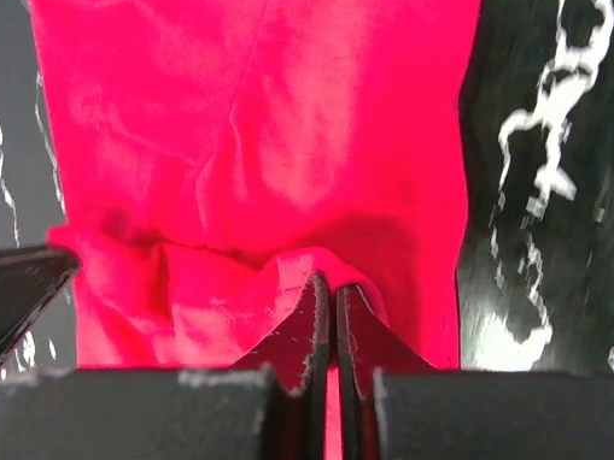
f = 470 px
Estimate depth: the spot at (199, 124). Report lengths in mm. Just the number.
194
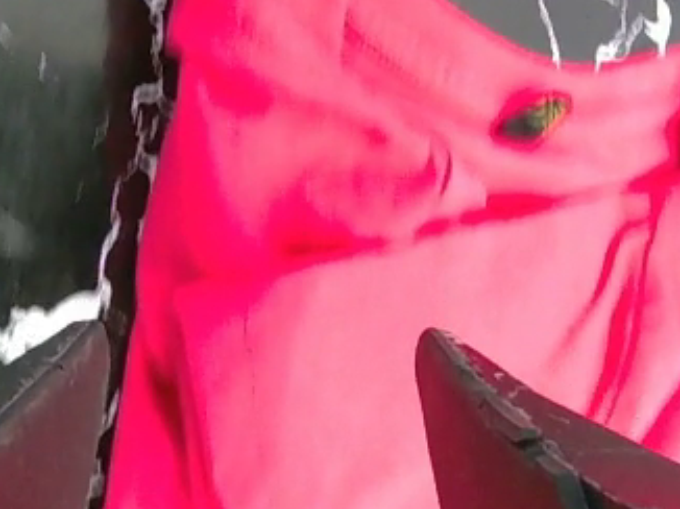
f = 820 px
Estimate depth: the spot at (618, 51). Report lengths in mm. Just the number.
264
